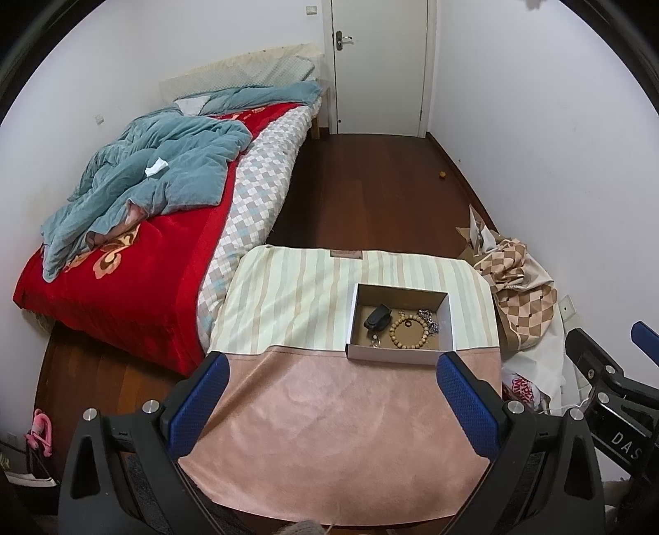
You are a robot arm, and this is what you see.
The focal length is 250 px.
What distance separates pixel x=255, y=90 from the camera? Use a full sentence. Measured from the camera, pixel x=255, y=90 is 1.49 m away.
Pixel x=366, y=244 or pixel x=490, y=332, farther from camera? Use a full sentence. Of the two, pixel x=366, y=244 and pixel x=490, y=332, the farther is pixel x=366, y=244.
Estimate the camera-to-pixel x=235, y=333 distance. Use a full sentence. Measured from the camera, pixel x=235, y=333 is 0.48 m away.
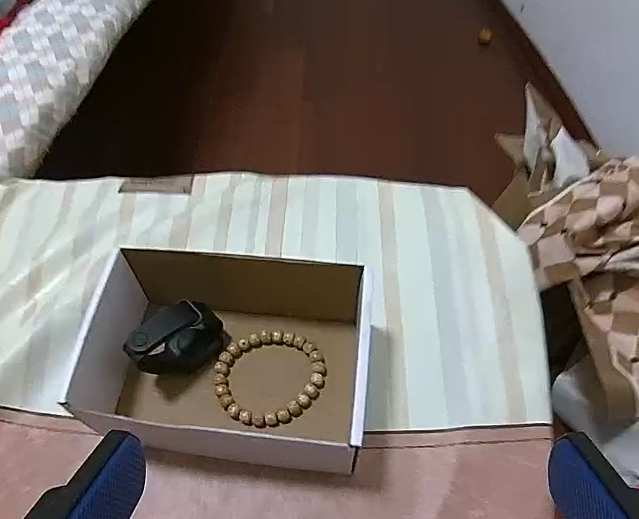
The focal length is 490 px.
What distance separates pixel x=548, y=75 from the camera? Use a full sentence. Measured from the camera, pixel x=548, y=75 is 1.32 m away.
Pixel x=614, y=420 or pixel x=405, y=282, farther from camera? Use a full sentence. Of the two, pixel x=614, y=420 and pixel x=405, y=282, the farther is pixel x=614, y=420.
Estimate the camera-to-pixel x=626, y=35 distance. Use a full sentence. Measured from the camera, pixel x=626, y=35 is 0.89 m away.
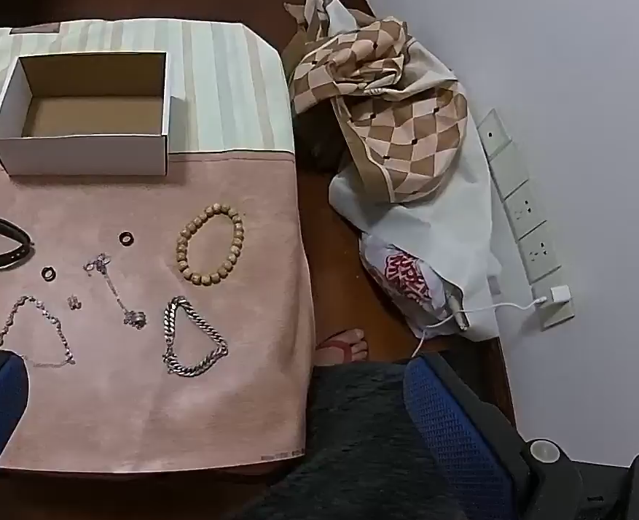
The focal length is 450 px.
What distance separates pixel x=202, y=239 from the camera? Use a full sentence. Measured from the camera, pixel x=202, y=239 is 0.44 m away.
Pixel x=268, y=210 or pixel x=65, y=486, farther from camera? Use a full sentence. Of the two, pixel x=268, y=210 and pixel x=65, y=486, the farther is pixel x=65, y=486.
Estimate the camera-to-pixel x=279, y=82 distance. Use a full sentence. Measured from the camera, pixel x=279, y=82 is 0.54 m away.
